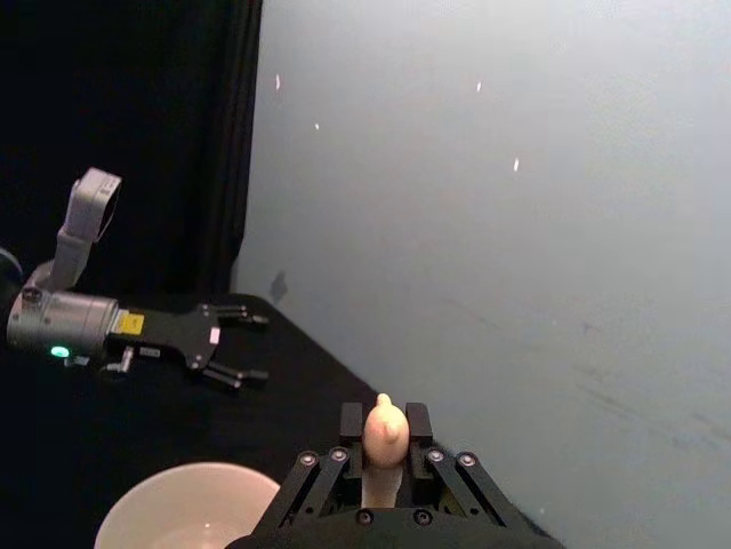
<question>Give the depth of point column 138, row 455 relative to the camera. Use centimeters.</question>
<answer>45.4 cm</answer>
<question>Would point column 161, row 169 be more than 200 cm from the camera in this shot?</question>
<answer>no</answer>
<question>does the camera sit more than 100 cm from point column 471, row 145</question>
<answer>no</answer>
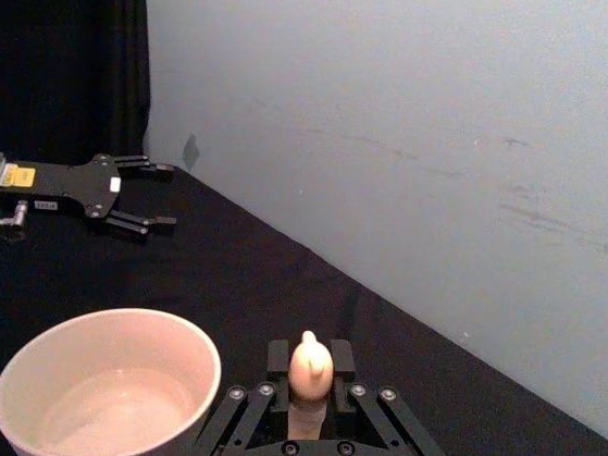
<question>Give the depth of point column 497, row 233 relative to the camera. Use centimeters.</question>
<answer>42.2 cm</answer>
<question>Would point column 388, row 152 be more than 30 cm from the camera in this shot?</question>
<answer>yes</answer>
<question>does the camera sit more than 40 cm from point column 216, row 127</question>
<answer>yes</answer>
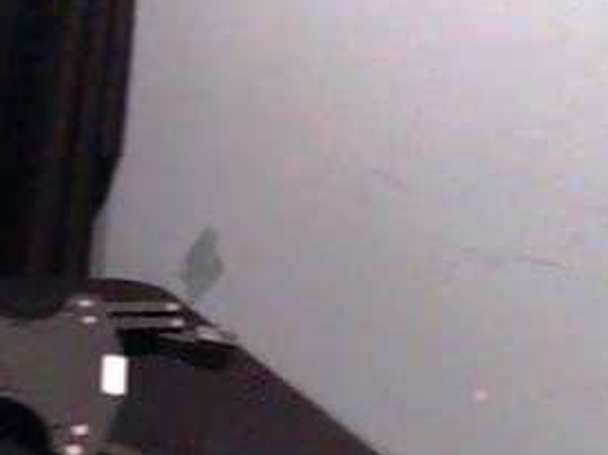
<question>Give the depth of point column 372, row 436 relative to the camera. Use centimeters.</question>
<answer>63.4 cm</answer>
<question>Would point column 538, row 449 be more than 34 cm from the camera in this shot?</question>
<answer>yes</answer>
<question>does the camera sit more than 70 cm from point column 96, row 157</question>
<answer>yes</answer>
